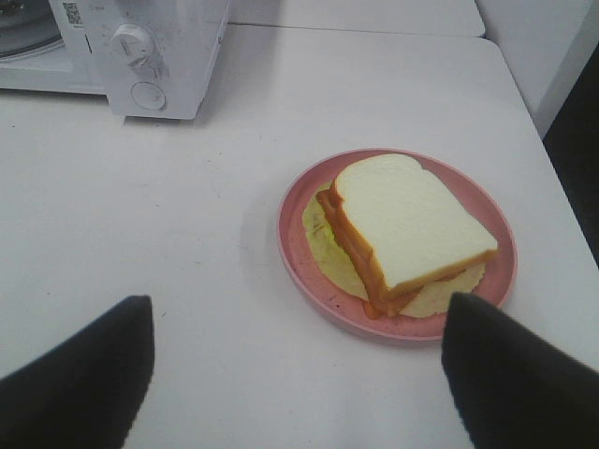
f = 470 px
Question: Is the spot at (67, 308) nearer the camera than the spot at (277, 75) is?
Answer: Yes

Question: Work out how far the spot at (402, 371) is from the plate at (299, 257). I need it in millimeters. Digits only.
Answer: 124

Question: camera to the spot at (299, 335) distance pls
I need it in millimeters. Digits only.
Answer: 374

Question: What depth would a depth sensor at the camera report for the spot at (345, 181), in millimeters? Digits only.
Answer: 416

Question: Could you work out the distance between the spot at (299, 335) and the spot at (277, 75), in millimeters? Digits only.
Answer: 367

